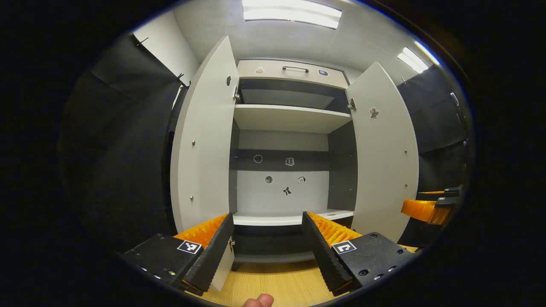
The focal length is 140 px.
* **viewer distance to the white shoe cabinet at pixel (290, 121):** 22.3 in
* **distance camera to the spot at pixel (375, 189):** 13.2 in
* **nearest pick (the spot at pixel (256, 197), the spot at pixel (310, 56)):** The spot at pixel (256, 197)
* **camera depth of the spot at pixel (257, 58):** 18.3 in
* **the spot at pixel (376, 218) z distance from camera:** 11.7 in
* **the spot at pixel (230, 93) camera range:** 14.5 in
